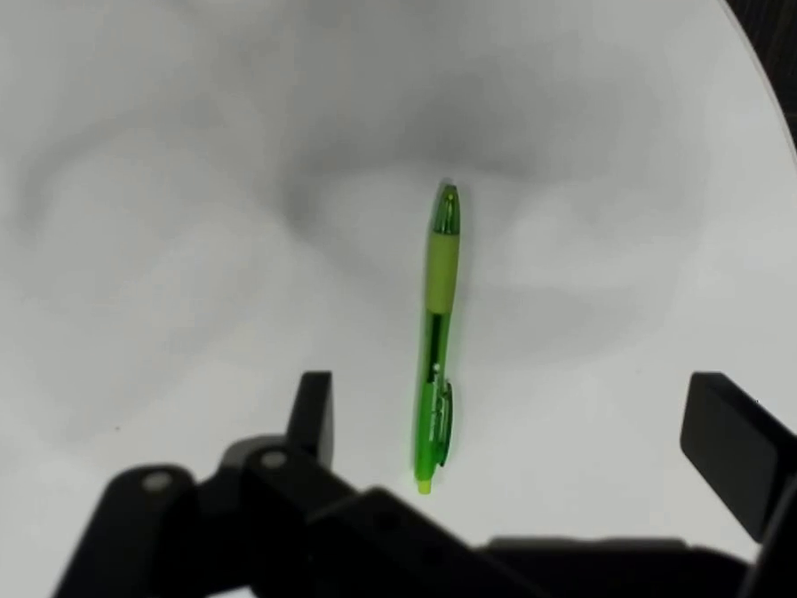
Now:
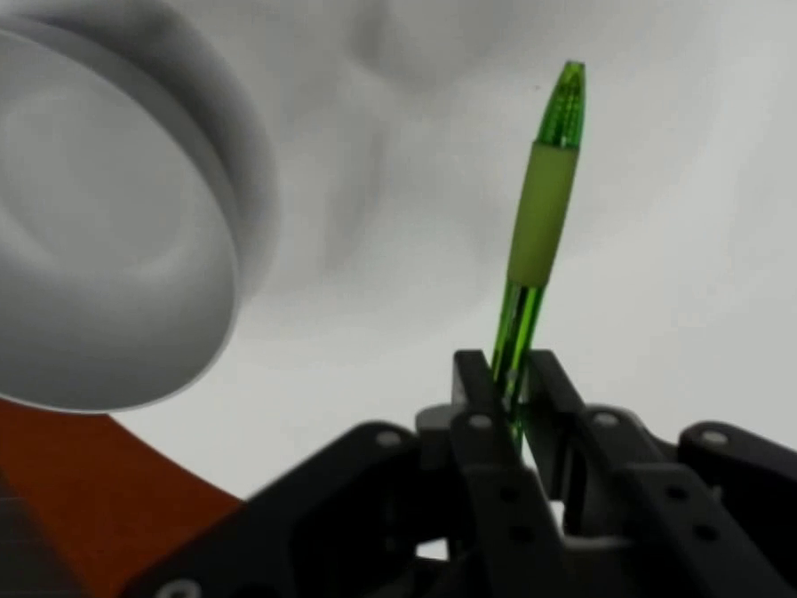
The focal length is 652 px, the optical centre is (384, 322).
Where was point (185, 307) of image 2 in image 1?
out of view
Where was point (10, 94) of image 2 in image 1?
out of view
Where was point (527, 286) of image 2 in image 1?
moved
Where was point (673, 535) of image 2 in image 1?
on the gripper
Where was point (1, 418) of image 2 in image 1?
out of view
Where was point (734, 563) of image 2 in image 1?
on the gripper
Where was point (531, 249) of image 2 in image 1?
moved
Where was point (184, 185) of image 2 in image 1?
out of view
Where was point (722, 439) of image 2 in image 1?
on the gripper
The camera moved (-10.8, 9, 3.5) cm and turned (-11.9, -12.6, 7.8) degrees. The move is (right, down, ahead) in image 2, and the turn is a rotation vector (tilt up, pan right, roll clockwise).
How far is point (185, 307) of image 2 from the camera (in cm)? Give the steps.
In image 1: out of view, so can't triangulate
Depth ≈ 31.9 cm
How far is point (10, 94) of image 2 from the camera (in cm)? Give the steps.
In image 1: out of view, so can't triangulate
Depth ≈ 27.8 cm
